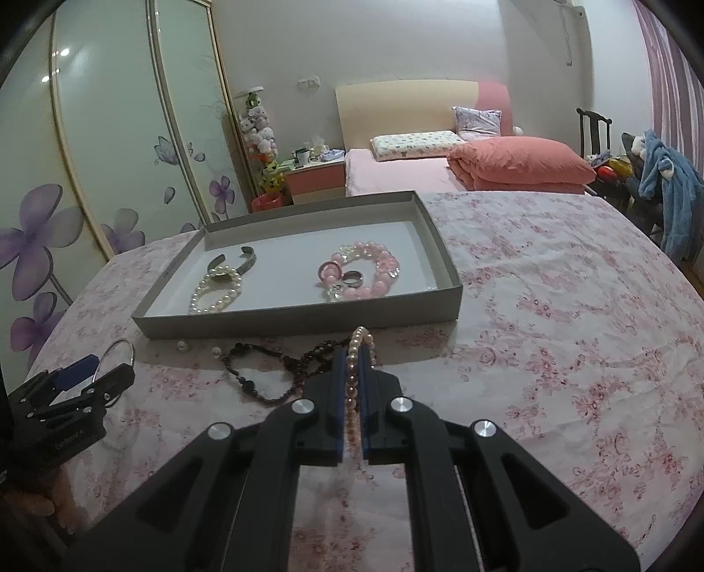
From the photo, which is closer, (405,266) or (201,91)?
(405,266)

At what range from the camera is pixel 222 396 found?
181mm

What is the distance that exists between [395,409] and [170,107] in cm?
177.2

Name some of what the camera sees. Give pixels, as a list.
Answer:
- pink pearl necklace (352, 396)

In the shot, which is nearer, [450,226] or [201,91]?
[450,226]

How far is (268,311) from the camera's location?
7.81 inches

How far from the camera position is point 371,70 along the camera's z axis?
1611 mm

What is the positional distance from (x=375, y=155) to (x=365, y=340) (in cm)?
182.1

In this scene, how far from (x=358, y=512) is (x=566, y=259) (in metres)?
0.32

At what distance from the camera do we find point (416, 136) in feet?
5.77

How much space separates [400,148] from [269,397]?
1.78m

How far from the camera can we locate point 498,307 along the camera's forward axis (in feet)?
0.68

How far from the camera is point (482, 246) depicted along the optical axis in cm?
27.9

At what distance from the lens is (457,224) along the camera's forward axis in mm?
325

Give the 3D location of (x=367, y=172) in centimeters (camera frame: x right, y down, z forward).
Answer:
(9.7, -68.3, 150.6)

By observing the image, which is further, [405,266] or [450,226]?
[450,226]

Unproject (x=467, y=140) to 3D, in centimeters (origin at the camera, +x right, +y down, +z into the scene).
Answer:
(84.0, -105.8, 161.3)

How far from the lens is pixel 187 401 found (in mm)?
178
